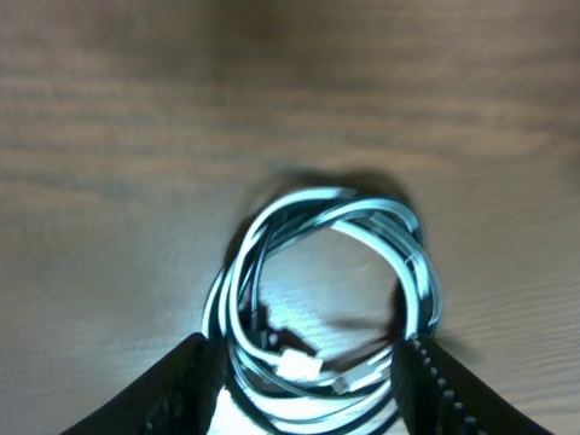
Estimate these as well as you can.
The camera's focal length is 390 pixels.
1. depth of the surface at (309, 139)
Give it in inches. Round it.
about 8 in
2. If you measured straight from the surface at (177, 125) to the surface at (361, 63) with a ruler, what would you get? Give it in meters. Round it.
about 0.10 m
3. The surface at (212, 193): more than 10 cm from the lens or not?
yes
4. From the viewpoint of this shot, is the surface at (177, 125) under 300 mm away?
yes
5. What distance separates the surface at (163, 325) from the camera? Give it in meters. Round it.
about 0.21 m
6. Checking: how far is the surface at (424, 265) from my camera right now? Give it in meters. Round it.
about 0.21 m
